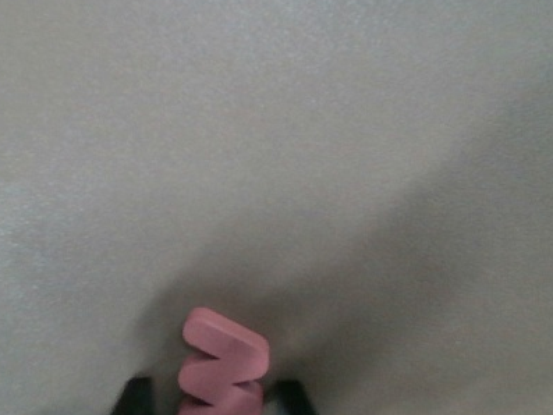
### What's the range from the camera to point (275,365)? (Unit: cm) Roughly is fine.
15 centimetres

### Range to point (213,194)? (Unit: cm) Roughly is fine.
15 centimetres

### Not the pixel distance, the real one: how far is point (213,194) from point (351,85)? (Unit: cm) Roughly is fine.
5 centimetres

